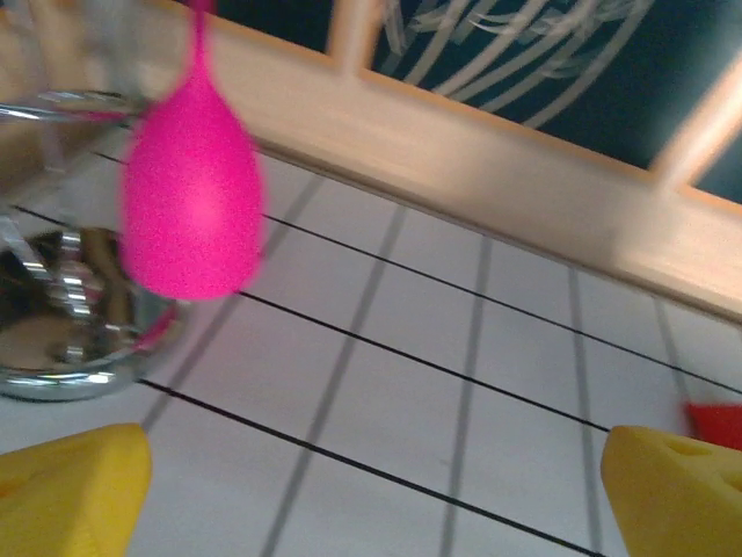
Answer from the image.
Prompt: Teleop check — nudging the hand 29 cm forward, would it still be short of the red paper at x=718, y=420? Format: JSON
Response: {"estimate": false}

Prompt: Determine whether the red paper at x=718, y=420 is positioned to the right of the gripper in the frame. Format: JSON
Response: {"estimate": true}

